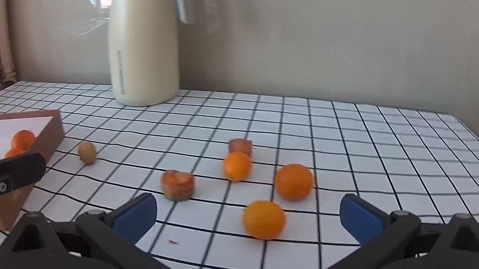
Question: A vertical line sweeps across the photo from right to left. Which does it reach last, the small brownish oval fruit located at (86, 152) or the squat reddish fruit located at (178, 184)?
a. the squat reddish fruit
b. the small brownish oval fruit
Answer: b.

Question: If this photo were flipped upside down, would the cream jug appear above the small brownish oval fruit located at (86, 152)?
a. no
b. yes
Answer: a.

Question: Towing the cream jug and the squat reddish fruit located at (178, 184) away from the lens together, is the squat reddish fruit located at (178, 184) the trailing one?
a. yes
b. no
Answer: a.

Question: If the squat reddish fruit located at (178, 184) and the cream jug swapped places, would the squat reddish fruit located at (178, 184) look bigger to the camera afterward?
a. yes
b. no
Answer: b.

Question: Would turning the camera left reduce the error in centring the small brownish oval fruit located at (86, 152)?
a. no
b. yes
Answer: b.

